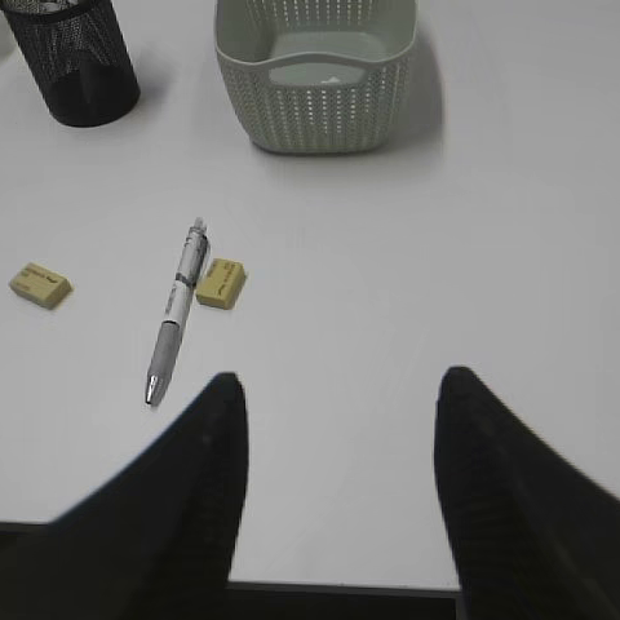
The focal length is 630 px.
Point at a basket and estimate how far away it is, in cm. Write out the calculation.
Location: (314, 109)
Edges: (224, 76), (408, 76)
Apparent size = 408 - 224 = 184 px
Actual size ≈ 13.0 cm
Depth = focal length × actual size / apparent size = 630 × 13.0 / 184 = 44.5 cm
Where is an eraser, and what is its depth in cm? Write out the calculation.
Location: (39, 284)
Edges: (17, 275), (64, 296)
Apparent size = √((64 - 17)² + (296 - 275)²) = 51 px
Actual size ≈ 3.4 cm
Depth = focal length × actual size / apparent size = 630 × 3.4 / 51 = 42.0 cm
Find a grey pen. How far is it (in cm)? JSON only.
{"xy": [196, 246], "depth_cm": 43.1}
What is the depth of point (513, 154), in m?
0.495
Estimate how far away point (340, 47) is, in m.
0.588
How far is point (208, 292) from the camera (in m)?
0.405
